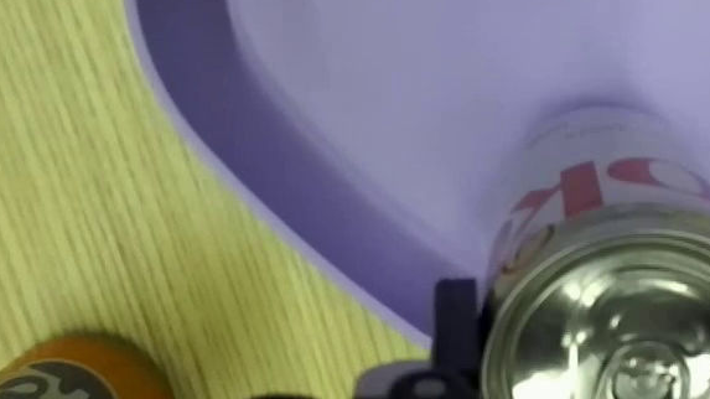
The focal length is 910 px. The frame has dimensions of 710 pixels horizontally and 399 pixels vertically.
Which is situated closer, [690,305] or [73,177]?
[690,305]

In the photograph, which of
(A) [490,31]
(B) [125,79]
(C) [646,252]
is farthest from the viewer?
(B) [125,79]

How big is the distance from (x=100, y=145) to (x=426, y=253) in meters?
0.101

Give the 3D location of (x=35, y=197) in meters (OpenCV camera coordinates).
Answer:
(-0.094, 0.000, 0.286)

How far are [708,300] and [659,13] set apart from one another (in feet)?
0.392

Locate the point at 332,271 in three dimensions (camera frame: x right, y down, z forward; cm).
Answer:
(-0.5, 1.8, 22.8)

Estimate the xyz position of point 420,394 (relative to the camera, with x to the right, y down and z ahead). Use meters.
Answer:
(0.009, 0.026, 0.121)

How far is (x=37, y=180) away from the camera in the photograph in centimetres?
28.4

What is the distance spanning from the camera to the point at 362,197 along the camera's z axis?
0.845 feet

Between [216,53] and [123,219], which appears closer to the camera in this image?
[216,53]

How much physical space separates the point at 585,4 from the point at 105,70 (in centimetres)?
13.6

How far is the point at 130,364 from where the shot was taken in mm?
279

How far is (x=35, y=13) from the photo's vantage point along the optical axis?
0.893 feet

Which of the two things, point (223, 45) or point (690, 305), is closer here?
point (690, 305)

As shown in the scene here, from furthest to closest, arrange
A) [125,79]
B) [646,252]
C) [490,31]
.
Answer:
1. [125,79]
2. [490,31]
3. [646,252]

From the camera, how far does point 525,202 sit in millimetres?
177

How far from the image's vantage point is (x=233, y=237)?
0.277 meters

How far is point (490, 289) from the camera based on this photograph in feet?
0.528

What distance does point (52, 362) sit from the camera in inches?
10.61

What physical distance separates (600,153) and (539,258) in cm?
4.3

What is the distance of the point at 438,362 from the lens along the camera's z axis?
133 mm

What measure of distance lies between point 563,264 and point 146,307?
17.4 cm

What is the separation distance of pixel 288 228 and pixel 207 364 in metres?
0.080
